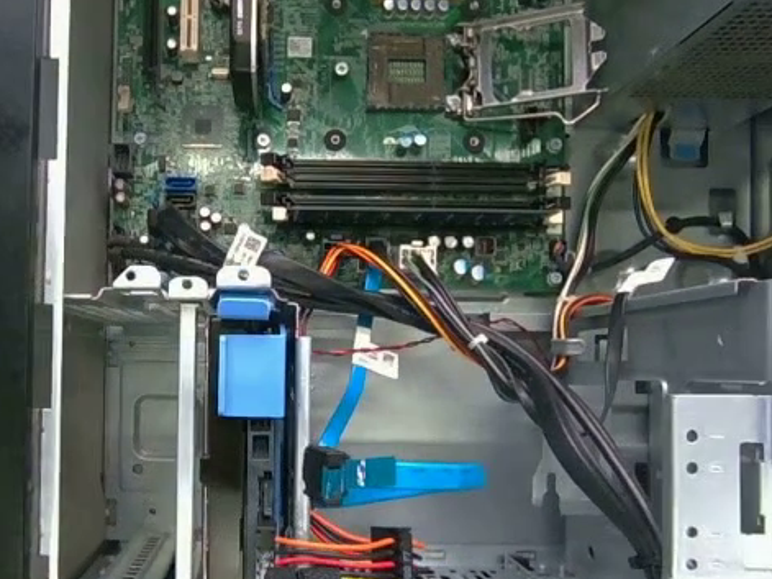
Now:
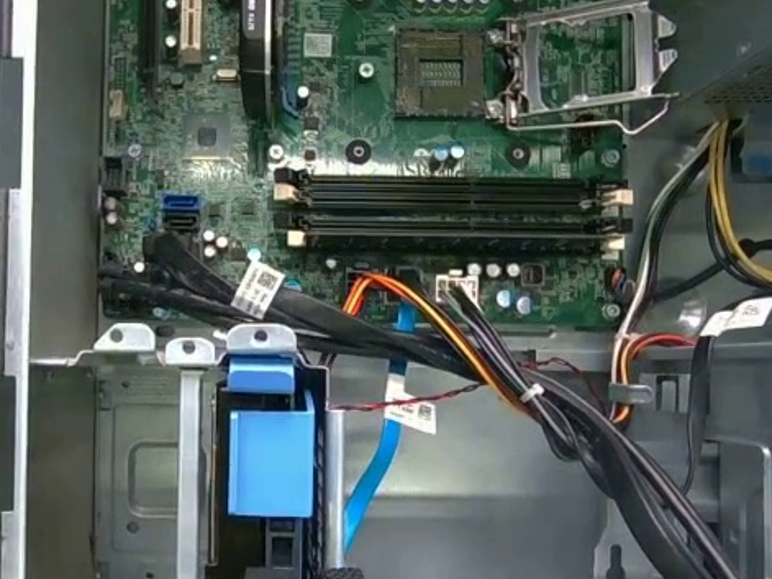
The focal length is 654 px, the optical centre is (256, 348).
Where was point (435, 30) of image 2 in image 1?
[401, 34]
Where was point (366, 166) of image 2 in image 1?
[341, 152]
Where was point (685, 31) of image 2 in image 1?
[614, 35]
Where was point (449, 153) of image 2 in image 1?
[413, 141]
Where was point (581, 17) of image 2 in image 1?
[527, 22]
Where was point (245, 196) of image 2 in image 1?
[235, 178]
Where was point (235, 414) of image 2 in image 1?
[223, 337]
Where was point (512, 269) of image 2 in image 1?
[467, 241]
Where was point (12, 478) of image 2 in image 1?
[50, 384]
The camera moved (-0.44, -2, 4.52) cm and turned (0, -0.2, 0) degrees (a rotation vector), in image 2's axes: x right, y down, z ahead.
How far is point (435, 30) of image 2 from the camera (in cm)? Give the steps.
Same point in image 1: (401, 34)
Lens distortion: small
Corrected for the turn = (401, 34) rotated by (0, 0.2, 0) degrees = (403, 34)
Shift in x = 403 - 435 = -32 px
Pixels from centre = 403 - 256 = 147 px
Depth = (focal length * move right - pixels from centre * move ahead) / shift = (654 * (-0.44) - 147 * 4.52) / (-32) = (-287.76 - 664.44) / (-32) = -952.2 / (-32) = 29.8 cm
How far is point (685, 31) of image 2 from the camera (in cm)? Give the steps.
Same point in image 1: (614, 35)
Lens distortion: small
Corrected for the turn = (614, 35) rotated by (0, 0.2, 0) degrees = (617, 34)
Shift in x = 617 - 685 = -68 px
Pixels from centre = 617 - 256 = 361 px
Depth = (focal length * move right - pixels from centre * move ahead) / shift = (654 * (-0.44) - 361 * 4.52) / (-68) = (-287.76 - 1631.72) / (-68) = -1919.48 / (-68) = 28.2 cm
